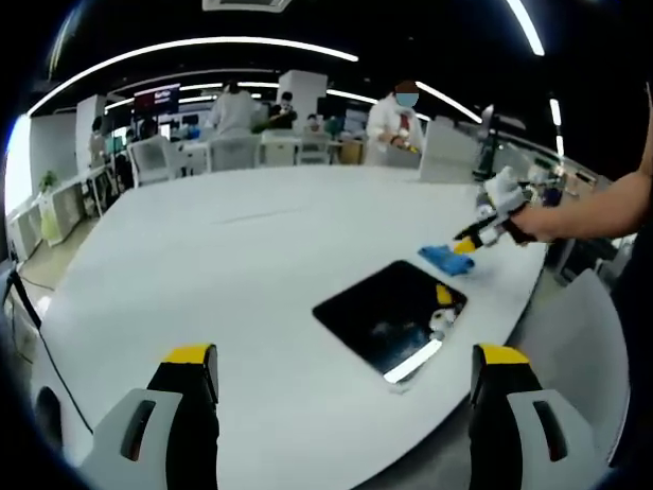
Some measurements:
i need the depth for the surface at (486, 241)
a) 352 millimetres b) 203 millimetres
a
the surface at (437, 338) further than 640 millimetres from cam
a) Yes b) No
b
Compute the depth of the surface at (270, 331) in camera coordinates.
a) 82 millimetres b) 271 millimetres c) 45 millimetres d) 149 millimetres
b
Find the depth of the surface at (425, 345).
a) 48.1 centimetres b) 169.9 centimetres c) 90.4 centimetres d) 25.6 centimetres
d
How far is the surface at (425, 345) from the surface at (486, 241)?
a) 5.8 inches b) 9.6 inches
b
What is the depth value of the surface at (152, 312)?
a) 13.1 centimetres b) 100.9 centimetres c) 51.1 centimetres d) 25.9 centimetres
d
